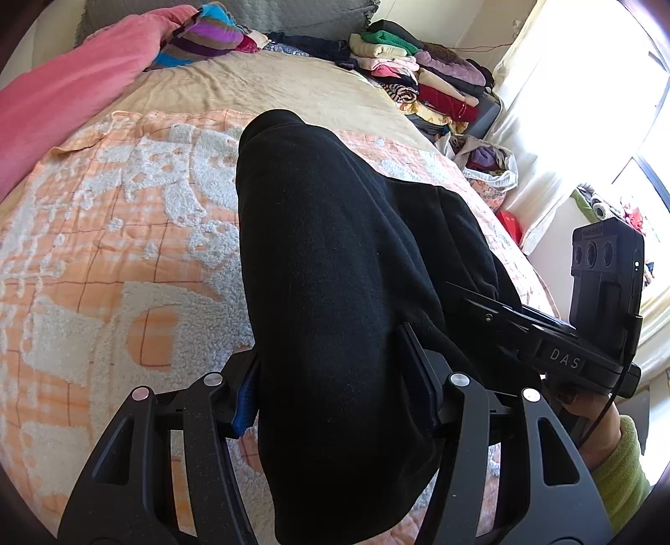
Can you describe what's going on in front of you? A black piece of fabric is held between the gripper's jaws above a bed with an orange and white patterned cover. Piles of folded clothes sit at the far end, next to a bright window with pale curtains. A hand in a green sleeve is visible at the right, by the gripper device.
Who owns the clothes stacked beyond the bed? Can't tell from the photo.
Is the spot at pixel <159, 231> located more distant from the camera compared to the black knit garment seen at <335, 268>? yes
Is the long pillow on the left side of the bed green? No, the long pillow-like item on the left is pink.
The spot at pixel <456, 195> and the spot at pixel <479, 119>: how much farther off is the second one? Give it in cm. 116.3
The spot at pixel <241, 346> vs the spot at pixel <219, 402>: how much deeper into the scene is the first? Give it in cm. 12.7
